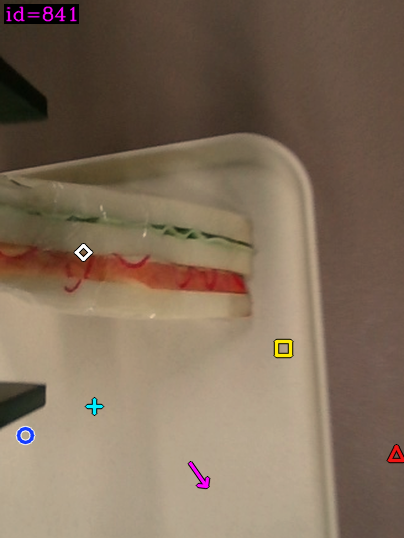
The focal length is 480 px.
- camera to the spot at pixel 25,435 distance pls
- 25.6 cm
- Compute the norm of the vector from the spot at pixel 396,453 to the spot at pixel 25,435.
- 18.9 cm
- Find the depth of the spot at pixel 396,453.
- 21.2 cm
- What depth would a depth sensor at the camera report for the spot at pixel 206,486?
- 23.1 cm
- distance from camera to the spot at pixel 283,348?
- 22.6 cm
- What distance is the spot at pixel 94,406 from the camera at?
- 24.7 cm
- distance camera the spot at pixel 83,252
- 17.9 cm
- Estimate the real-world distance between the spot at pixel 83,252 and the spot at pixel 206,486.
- 13.3 cm
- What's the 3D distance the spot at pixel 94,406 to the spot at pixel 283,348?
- 10.3 cm
